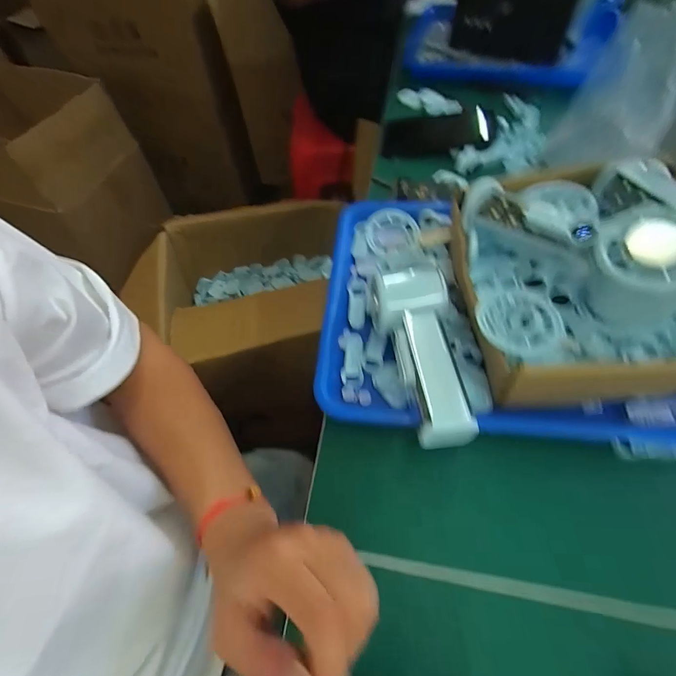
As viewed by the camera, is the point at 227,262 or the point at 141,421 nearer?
the point at 141,421

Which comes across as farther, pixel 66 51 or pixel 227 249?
pixel 66 51

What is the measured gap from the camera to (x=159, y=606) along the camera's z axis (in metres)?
0.237

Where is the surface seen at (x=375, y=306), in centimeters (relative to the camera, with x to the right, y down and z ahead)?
(3.3, -2.7, 32.1)

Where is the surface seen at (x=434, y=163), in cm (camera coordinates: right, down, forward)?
(12.3, -22.3, 46.9)

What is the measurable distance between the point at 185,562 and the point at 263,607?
3.76 inches

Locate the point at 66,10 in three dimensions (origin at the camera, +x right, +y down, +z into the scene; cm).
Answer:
(-82.9, -99.8, 112.1)

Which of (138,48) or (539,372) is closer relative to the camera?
(539,372)

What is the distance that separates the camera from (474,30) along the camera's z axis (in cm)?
57.5

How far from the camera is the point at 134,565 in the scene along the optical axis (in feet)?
0.700

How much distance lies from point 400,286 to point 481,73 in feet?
1.459

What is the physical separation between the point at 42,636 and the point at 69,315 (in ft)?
0.515

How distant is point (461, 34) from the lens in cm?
59.0

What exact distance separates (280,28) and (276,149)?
41.7 centimetres

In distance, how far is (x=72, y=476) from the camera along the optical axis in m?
0.173

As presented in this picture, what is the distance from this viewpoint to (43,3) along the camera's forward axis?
1133 millimetres

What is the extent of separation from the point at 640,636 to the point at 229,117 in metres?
1.479

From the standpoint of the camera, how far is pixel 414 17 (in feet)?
2.265

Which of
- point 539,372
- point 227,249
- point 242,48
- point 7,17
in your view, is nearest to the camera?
point 539,372

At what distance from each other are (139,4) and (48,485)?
1392mm

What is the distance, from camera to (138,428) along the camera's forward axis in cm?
27.1

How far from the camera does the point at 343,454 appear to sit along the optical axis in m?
0.298

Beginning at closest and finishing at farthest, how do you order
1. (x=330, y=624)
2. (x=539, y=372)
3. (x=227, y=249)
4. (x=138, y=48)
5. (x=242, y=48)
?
(x=330, y=624) → (x=539, y=372) → (x=227, y=249) → (x=242, y=48) → (x=138, y=48)
